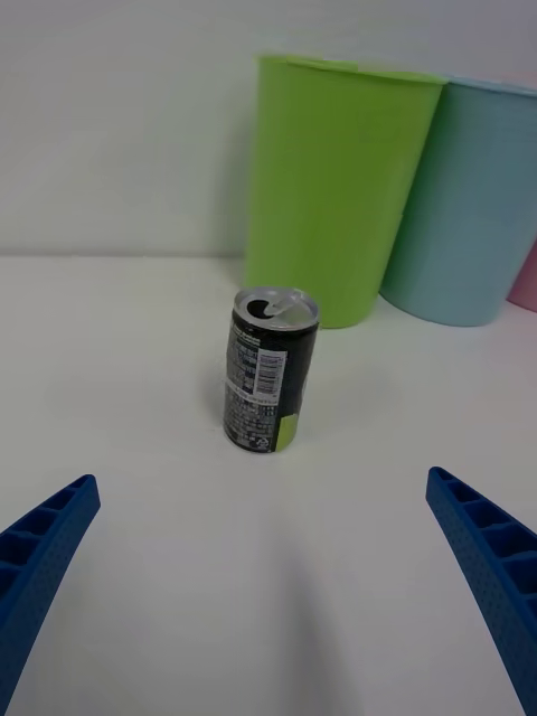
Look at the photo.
### What's the 3D distance the spot at pixel (457, 383) to the can near (270, 368)?
a. 22.5cm
b. 13.5cm
a. 22.5cm

### What's the 3D distance the spot at pixel (380, 370) to the spot at pixel (113, 662)?
a. 63.0cm
b. 30.1cm
b. 30.1cm

### What's the 3D distance the spot at pixel (462, 653) to the spot at pixel (423, 389)?
a. 62.0cm
b. 36.8cm
c. 21.8cm
c. 21.8cm

### What's the 3D distance the spot at pixel (406, 216) to the spot at pixel (224, 474)?
a. 33.6cm
b. 19.4cm
c. 11.2cm
a. 33.6cm

### Depth reading at the spot at pixel (380, 370)?
a. 40.4cm
b. 19.9cm
c. 14.0cm
d. 28.4cm
a. 40.4cm

### What distance is the can near (270, 368) from the camera at?
a. 25.7cm
b. 14.4cm
c. 45.9cm
d. 81.9cm
a. 25.7cm

### Range to the spot at pixel (406, 216)?
a. 46.0cm
b. 79.5cm
a. 46.0cm

### i need the depth for the spot at pixel (462, 653)
a. 12.1cm
b. 7.1cm
c. 20.6cm
d. 4.1cm
c. 20.6cm

